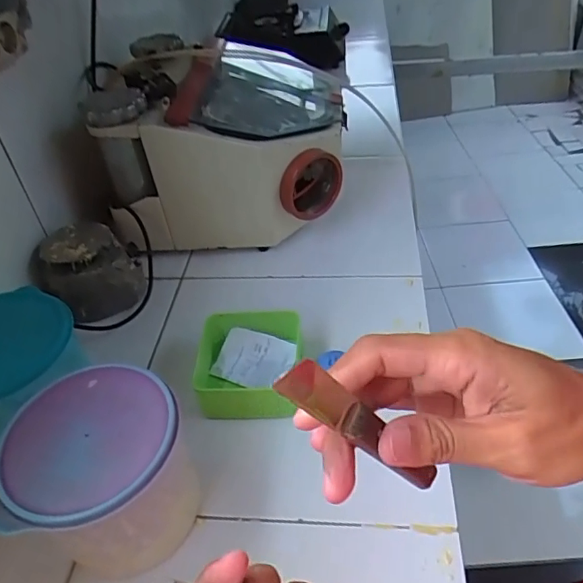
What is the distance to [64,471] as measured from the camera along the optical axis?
1.493ft

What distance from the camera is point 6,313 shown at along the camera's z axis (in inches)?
23.87

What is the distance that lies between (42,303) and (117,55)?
69.3 cm

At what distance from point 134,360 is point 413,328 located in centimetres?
40.6

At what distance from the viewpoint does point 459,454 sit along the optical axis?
0.21 m

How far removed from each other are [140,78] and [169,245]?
278 millimetres

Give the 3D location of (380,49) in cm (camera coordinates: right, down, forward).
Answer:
(30.8, -83.3, 177.1)

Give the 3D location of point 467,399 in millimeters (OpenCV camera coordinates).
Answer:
(76, 47, 222)

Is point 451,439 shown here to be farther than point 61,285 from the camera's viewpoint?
No

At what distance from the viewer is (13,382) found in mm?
566

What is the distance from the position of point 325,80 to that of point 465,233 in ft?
4.75

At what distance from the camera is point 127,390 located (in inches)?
20.20

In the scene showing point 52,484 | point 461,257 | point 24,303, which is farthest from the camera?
point 461,257

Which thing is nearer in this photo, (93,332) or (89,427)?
(89,427)

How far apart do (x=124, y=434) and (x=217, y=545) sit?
17.2cm

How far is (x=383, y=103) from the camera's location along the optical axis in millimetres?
1567

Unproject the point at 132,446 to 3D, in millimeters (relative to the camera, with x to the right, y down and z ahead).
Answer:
(-145, 141, 468)

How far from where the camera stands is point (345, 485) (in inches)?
8.42

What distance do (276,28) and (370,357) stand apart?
152.0 centimetres

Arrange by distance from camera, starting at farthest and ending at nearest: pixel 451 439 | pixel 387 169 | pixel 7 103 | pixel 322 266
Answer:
pixel 387 169, pixel 322 266, pixel 7 103, pixel 451 439

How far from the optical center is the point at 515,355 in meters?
0.22

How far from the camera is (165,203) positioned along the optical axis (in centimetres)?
85.5

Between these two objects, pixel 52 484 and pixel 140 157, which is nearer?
pixel 52 484
